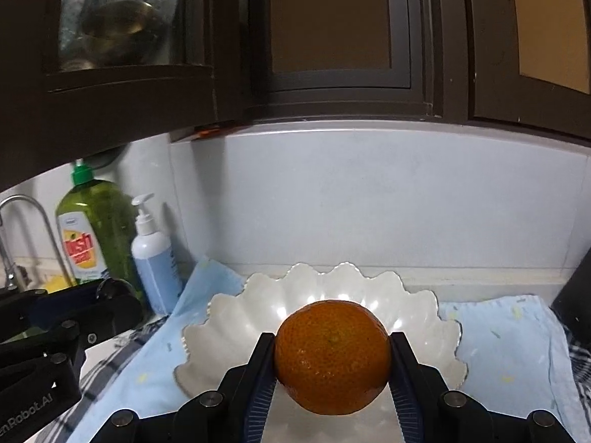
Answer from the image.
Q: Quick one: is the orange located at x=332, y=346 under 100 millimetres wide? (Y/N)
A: Y.
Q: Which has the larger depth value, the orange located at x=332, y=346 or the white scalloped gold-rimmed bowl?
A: white scalloped gold-rimmed bowl
